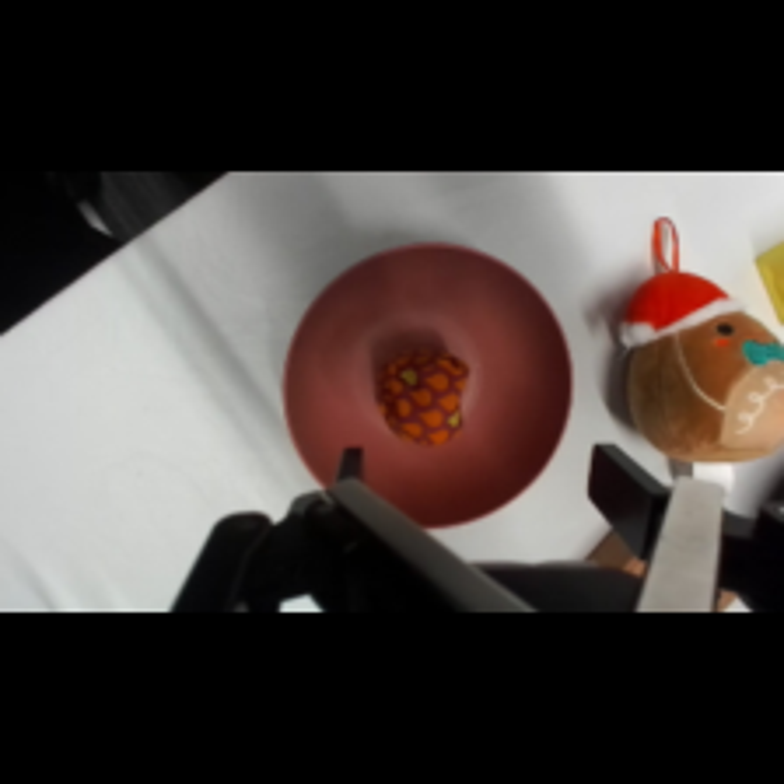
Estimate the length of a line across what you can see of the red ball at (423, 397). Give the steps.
Actual size: about 6.2 cm
Edges: (423, 348), (423, 442)
Size in the image = 442 - 348 = 94 px
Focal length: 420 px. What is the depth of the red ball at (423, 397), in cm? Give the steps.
Depth = focal length * actual size / size in the image = 420 * 6.2 / 94 = 27.7 cm
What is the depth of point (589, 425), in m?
0.324
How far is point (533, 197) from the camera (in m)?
0.288
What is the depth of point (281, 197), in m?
0.284
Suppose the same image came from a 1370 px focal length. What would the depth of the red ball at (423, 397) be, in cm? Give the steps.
Depth = focal length * actual size / size in the image = 1370 * 6.2 / 94 = 90.4 cm
